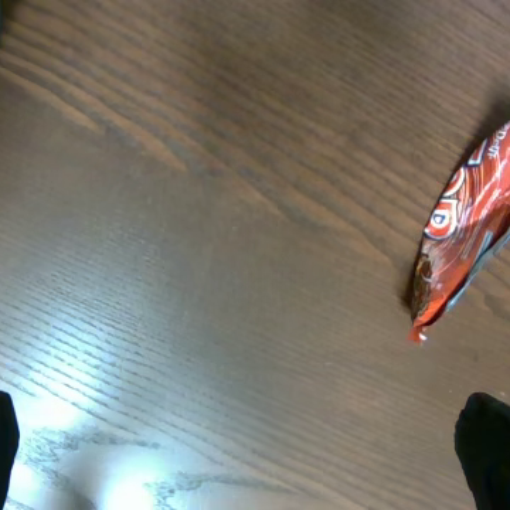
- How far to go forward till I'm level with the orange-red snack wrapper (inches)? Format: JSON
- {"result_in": 9.0}
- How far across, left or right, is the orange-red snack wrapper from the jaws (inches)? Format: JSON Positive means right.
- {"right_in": 6.7}
